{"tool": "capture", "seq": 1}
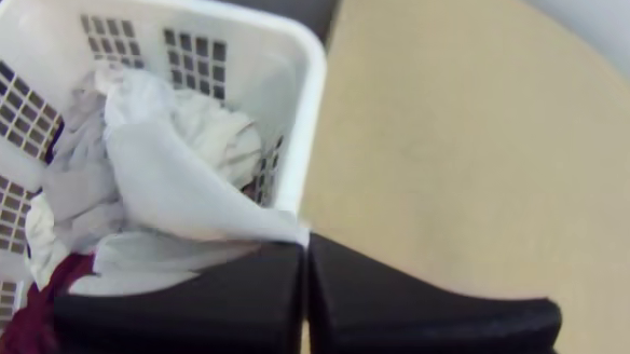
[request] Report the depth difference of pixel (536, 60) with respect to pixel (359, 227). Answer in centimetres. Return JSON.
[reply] {"estimate_cm": 12}
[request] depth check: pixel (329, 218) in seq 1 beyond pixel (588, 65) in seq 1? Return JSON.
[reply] {"estimate": false}
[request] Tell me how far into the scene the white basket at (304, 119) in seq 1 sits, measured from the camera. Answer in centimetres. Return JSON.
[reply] {"estimate_cm": 32}
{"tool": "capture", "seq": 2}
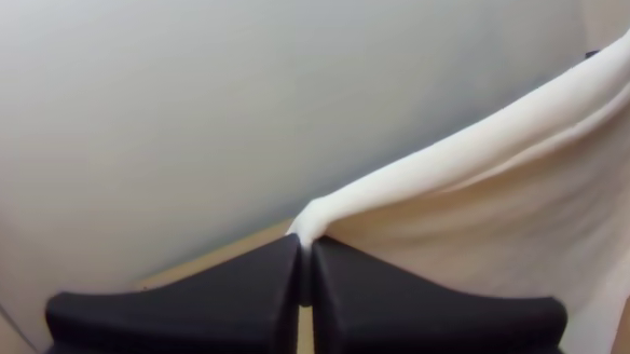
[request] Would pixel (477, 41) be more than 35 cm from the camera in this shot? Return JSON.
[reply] {"estimate": true}
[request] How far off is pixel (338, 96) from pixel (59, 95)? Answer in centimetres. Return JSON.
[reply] {"estimate_cm": 52}
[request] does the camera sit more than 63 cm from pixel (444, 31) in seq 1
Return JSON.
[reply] {"estimate": false}
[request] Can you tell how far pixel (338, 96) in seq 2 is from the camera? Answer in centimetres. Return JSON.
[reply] {"estimate_cm": 71}
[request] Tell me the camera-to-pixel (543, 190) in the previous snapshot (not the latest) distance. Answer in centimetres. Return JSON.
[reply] {"estimate_cm": 38}
